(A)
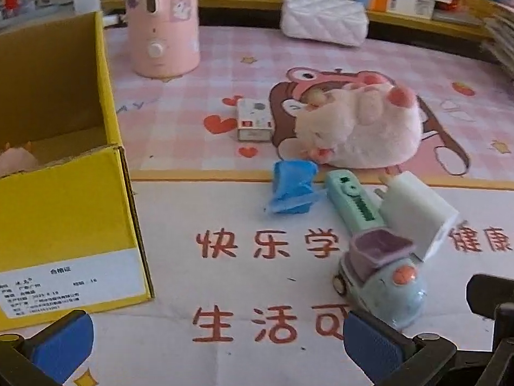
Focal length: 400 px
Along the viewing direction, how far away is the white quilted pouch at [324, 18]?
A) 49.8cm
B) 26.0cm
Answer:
A
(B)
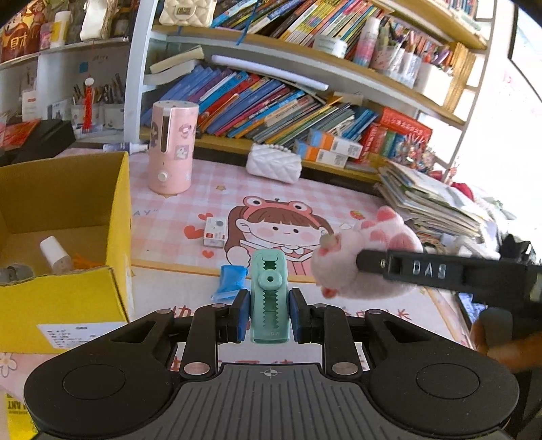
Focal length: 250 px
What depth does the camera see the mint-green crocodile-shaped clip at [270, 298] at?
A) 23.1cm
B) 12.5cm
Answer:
B
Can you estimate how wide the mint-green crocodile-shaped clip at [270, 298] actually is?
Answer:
1.8cm
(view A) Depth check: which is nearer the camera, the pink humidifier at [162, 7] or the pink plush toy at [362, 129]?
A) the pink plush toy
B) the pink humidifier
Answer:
A
